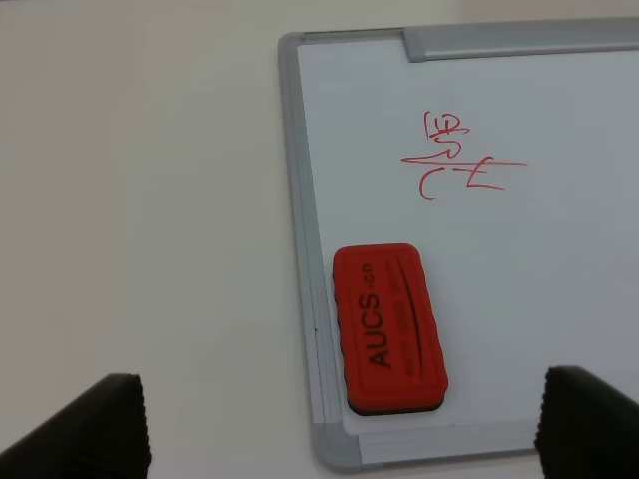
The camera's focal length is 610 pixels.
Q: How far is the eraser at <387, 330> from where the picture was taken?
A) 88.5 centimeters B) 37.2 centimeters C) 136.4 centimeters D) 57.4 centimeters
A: B
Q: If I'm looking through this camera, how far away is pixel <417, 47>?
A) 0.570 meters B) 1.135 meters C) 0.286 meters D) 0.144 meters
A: A
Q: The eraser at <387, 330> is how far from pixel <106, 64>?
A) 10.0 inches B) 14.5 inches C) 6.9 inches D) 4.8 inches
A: B
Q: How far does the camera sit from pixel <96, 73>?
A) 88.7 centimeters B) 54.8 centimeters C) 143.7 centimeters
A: B
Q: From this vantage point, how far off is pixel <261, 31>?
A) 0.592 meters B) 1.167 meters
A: A
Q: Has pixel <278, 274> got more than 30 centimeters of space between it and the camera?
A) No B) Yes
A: B
